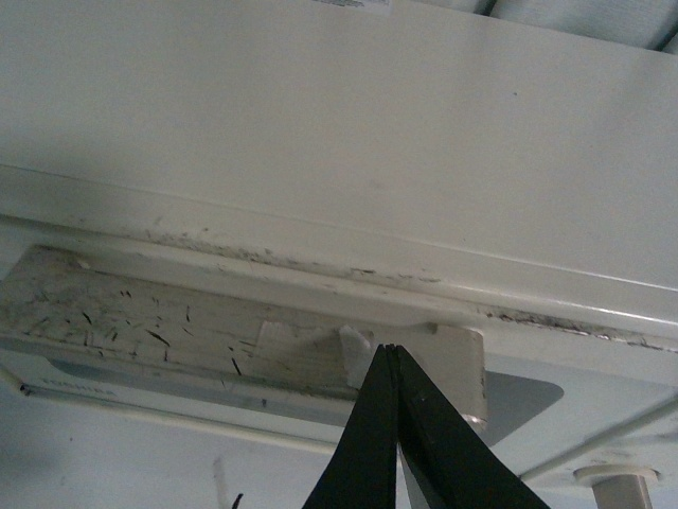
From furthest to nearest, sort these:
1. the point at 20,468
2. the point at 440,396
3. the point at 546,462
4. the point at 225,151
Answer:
the point at 20,468
the point at 546,462
the point at 225,151
the point at 440,396

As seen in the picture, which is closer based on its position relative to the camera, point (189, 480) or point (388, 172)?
point (388, 172)

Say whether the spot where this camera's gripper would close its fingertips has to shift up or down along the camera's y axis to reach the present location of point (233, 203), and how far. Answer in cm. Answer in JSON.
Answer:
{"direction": "up", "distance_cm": 3.8}

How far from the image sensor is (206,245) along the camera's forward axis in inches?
4.25

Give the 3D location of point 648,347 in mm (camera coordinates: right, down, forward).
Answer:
(85, 24, 114)

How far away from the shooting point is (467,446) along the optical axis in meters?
0.067

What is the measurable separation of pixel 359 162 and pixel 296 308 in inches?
2.03

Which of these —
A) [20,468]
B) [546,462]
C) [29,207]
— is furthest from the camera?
[20,468]

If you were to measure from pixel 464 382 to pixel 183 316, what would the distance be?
75mm

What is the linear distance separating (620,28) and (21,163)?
29.3cm

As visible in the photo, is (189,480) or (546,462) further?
(189,480)

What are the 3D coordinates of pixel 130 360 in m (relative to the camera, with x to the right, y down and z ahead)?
(-0.051, 0.025, 0.103)

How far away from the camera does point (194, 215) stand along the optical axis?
111 millimetres

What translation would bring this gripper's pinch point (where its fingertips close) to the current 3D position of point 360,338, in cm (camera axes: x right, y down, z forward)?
(-0.2, -0.2, 1.1)

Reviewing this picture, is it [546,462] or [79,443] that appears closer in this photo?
[546,462]

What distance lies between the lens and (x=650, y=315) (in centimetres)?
11.0

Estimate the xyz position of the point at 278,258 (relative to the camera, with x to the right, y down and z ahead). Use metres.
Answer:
(-0.016, 0.000, 0.108)

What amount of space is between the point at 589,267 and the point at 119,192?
0.131 m

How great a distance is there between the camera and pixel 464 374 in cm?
11.1

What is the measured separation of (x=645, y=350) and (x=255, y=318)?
0.352ft

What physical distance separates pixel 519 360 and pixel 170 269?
0.356 ft

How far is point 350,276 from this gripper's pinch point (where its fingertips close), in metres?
0.021

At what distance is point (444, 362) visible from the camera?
112mm

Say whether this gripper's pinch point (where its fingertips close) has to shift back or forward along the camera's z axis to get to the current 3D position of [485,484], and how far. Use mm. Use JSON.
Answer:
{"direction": "back", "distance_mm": 40}

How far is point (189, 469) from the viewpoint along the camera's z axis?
0.254 meters

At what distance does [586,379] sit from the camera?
0.137 m

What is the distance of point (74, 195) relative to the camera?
0.110 meters
